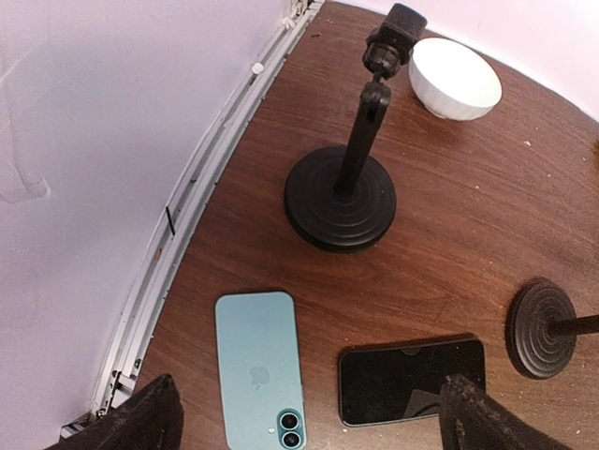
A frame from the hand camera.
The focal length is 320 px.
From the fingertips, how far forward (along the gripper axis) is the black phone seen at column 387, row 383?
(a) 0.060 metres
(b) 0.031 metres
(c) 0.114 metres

(c)

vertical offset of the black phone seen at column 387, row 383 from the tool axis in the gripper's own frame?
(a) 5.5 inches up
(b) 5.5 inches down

(b)

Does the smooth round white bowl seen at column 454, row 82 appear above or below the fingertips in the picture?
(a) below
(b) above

(b)

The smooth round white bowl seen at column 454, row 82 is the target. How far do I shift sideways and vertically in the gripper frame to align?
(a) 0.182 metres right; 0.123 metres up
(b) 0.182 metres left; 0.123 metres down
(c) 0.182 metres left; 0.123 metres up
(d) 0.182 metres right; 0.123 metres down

(a)

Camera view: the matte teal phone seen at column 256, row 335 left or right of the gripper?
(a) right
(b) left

(b)

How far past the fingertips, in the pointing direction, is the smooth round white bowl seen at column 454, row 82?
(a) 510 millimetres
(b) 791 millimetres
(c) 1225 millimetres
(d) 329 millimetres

(d)

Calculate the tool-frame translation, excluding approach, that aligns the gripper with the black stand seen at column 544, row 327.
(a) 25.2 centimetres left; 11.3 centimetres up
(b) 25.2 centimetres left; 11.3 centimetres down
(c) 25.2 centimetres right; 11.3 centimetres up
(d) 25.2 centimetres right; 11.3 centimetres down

(d)

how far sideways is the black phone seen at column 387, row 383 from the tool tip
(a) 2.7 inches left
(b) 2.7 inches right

(b)

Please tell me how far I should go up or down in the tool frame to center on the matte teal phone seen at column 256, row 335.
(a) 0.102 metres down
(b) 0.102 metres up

(a)

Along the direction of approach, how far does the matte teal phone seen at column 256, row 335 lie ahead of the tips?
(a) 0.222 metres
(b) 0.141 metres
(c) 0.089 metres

(b)

